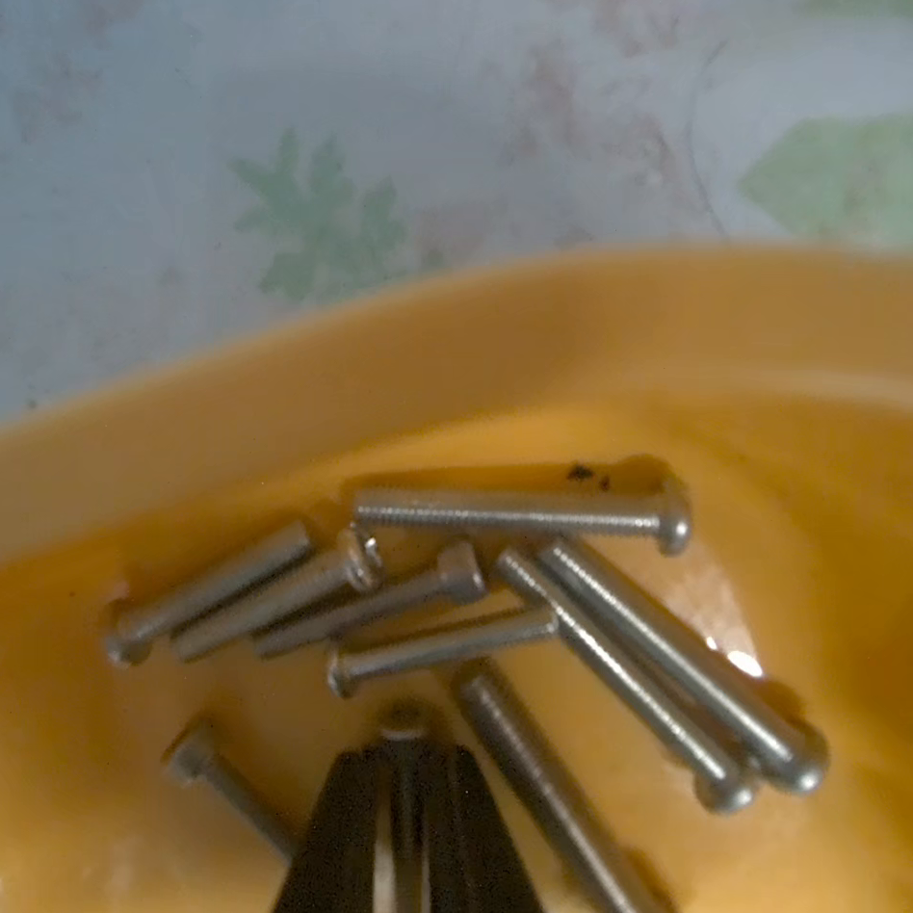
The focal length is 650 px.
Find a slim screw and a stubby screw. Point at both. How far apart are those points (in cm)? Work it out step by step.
Slim screw: pixel (726, 790), depth ≈ 8.0 cm
Stubby screw: pixel (451, 581), depth ≈ 8.4 cm
Difference in the image plane ≈ 4.1 cm
Depth difference = 8.4 − 8.0 = 0.4 cm
Straight-line distance = √(difference in the image plane² + depth difference²) = √(4.1² + 0.4²) = 4.1 cm
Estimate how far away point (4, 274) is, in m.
0.09
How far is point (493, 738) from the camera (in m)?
0.09
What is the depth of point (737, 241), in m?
0.08
